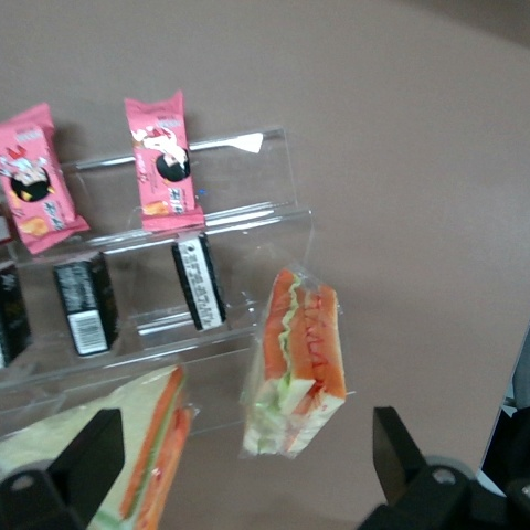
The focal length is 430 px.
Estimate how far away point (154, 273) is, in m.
0.47
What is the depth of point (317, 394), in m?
0.24
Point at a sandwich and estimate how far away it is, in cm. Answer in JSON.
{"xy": [149, 402], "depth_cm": 29.2}
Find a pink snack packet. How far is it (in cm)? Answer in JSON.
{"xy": [20, 142], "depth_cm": 36.5}
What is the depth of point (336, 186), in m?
0.48
